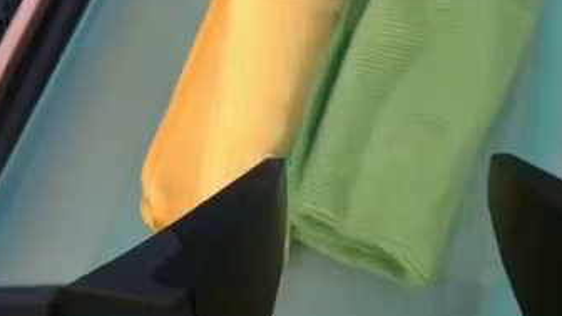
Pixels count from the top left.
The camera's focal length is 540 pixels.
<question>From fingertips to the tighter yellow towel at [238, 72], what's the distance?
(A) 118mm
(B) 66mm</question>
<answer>(A)</answer>
